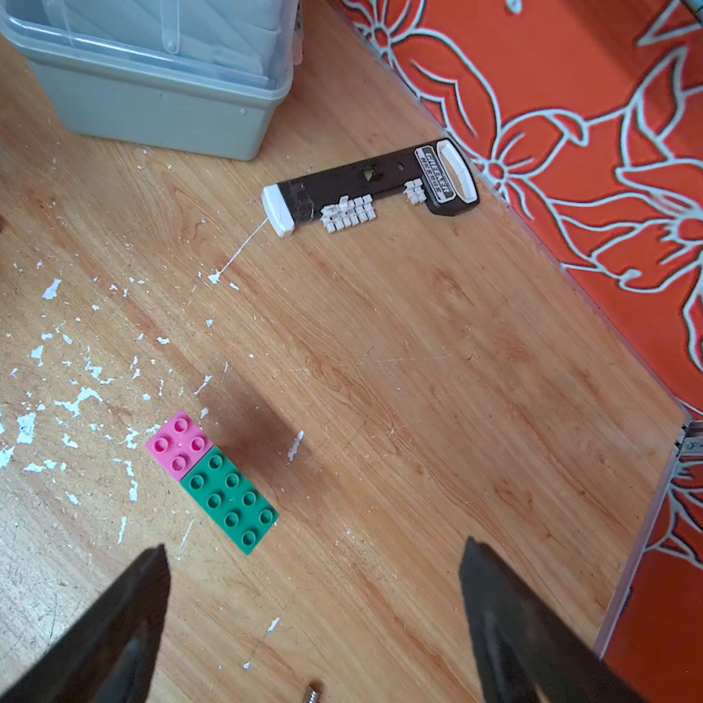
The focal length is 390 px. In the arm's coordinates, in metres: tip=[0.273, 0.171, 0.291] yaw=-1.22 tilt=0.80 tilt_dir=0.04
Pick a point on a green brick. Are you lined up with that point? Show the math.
Green brick: pixel (231, 499)
Where the gripper would land if lowered straight down: (238, 504)
Gap right in the image ~ -0.004 m
Gap up in the image ~ 0.003 m
Image right, in the arm's axes = (cos(yaw), sin(yaw)) = (cos(-1.22), sin(-1.22)) = (0.344, -0.939)
Image up, in the arm's axes = (-sin(yaw), cos(yaw)) = (0.939, 0.344)
Move = gap right * image right + gap up * image up = -0.004 * (0.344, -0.939) + 0.003 * (0.939, 0.344) = (0.001, 0.005) m
Target = tip + move = (0.273, 0.171) + (0.001, 0.005) = (0.274, 0.176) m
Distance to move = sqrt(0.001**2 + 0.005**2) = 0.005 m
Lined up (within 0.02 m)? 0.005 < 0.02, so yes
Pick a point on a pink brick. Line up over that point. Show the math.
Pink brick: pixel (180, 441)
Where the gripper would land if lowered straight down: (238, 504)
Gap right in the image ~ -0.040 m
Gap up in the image ~ 0.037 m
Image right, in the arm's axes = (cos(yaw), sin(yaw)) = (cos(-1.22), sin(-1.22)) = (0.344, -0.939)
Image up, in the arm's axes = (-sin(yaw), cos(yaw)) = (0.939, 0.344)
Move = gap right * image right + gap up * image up = -0.040 * (0.344, -0.939) + 0.037 * (0.939, 0.344) = (0.021, 0.050) m
Target = tip + move = (0.273, 0.171) + (0.021, 0.050) = (0.294, 0.221) m
Distance to move = sqrt(0.021**2 + 0.050**2) = 0.054 m
Already lined up (within 0.02 m)? 0.054 >= 0.02, so no
